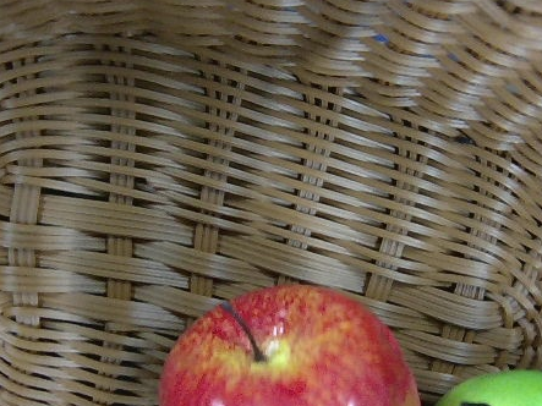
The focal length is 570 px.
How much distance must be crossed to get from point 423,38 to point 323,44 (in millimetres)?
31

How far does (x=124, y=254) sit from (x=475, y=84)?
0.432 ft

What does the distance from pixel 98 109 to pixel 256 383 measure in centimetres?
10.6

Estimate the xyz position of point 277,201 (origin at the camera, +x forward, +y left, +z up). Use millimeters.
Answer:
(203, -2, 1)

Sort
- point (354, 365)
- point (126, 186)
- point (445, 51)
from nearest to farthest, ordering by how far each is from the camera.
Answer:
point (354, 365) → point (445, 51) → point (126, 186)

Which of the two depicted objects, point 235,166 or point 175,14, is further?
point 235,166

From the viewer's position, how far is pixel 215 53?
0.190m

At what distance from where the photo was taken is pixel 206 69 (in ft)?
0.630

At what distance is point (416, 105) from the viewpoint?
200 mm

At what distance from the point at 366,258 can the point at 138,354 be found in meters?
0.091

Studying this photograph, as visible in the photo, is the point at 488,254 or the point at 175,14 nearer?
the point at 175,14

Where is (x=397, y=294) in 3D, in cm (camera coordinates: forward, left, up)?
(21.1, -4.7, -3.4)

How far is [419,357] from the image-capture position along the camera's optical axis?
21.7 centimetres

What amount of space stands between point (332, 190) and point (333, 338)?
0.207ft

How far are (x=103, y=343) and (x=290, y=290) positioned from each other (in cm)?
7.9

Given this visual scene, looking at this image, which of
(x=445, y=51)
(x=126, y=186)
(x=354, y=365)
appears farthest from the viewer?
(x=126, y=186)

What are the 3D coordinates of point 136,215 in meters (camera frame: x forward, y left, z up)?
(0.198, 0.047, -0.005)

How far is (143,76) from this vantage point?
19.0 cm

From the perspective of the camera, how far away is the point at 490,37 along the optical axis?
0.163 m

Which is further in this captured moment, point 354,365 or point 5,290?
point 5,290

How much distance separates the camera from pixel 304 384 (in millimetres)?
147

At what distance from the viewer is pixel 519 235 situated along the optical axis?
21.1 cm

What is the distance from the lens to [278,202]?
203 millimetres
